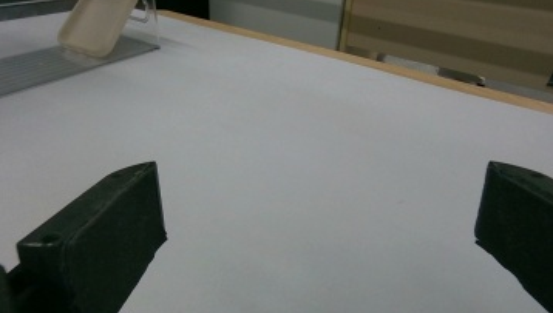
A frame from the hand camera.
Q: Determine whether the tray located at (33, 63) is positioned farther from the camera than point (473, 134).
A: Yes
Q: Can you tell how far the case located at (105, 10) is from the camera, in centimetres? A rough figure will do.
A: 37 cm
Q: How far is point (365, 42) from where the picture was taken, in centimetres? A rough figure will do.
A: 146 cm
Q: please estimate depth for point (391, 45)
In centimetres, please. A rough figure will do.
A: 140 cm
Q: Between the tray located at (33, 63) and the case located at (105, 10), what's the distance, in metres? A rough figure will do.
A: 0.09 m
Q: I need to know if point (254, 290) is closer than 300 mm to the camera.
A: Yes
